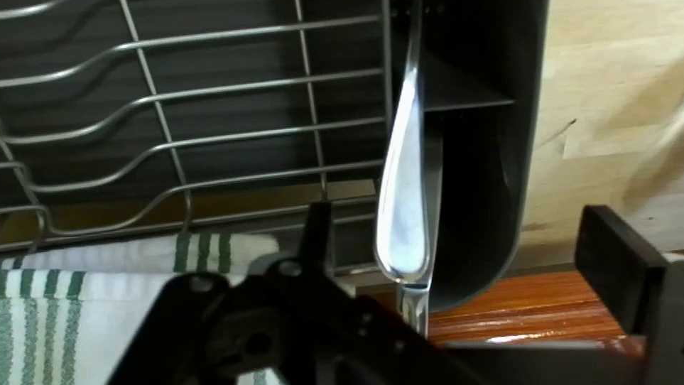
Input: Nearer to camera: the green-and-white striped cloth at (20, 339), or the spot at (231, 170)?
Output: green-and-white striped cloth at (20, 339)
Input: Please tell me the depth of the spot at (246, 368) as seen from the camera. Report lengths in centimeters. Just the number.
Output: 11.8
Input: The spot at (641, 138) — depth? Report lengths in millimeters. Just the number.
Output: 390
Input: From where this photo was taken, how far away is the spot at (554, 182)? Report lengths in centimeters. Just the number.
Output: 40.8
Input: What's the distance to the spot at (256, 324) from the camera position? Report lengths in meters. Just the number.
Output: 0.115
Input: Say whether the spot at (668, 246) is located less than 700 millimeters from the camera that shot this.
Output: yes
